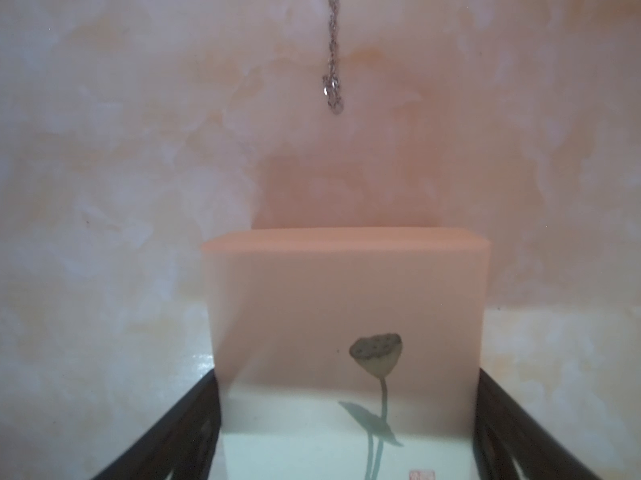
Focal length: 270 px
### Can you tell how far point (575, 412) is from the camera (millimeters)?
roughly 120 mm

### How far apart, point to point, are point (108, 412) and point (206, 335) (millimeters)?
roughly 65 mm

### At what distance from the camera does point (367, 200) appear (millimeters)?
roughly 113 mm

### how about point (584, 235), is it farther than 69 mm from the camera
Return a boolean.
true

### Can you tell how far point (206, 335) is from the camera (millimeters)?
roughly 132 mm

